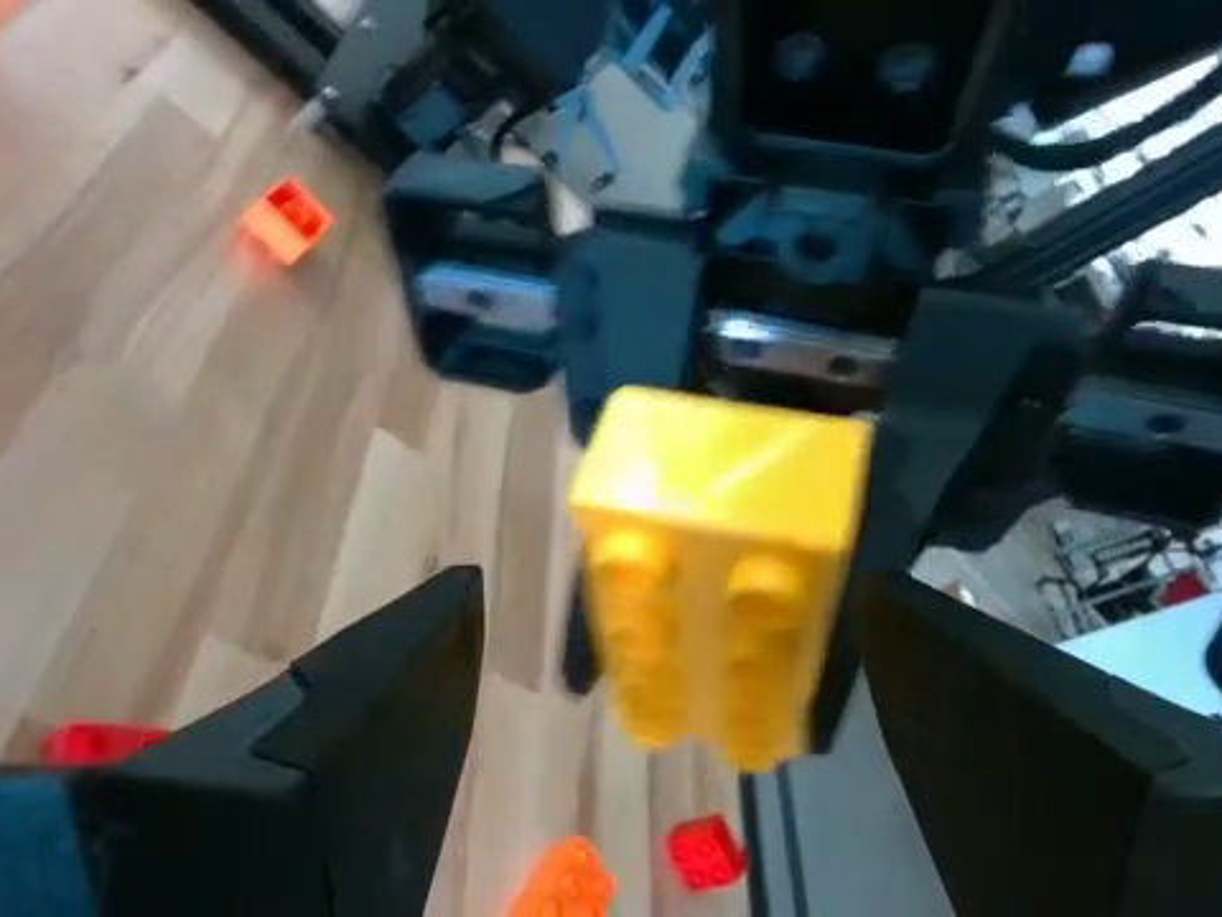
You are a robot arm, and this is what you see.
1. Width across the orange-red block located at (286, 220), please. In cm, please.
Around 3.7 cm.
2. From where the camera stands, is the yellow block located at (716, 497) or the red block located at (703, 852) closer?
The yellow block.
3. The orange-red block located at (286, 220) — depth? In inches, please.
Around 16.4 in.
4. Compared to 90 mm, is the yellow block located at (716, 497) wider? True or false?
False.
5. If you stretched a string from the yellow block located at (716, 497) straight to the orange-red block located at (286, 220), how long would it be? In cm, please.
Around 38.0 cm.
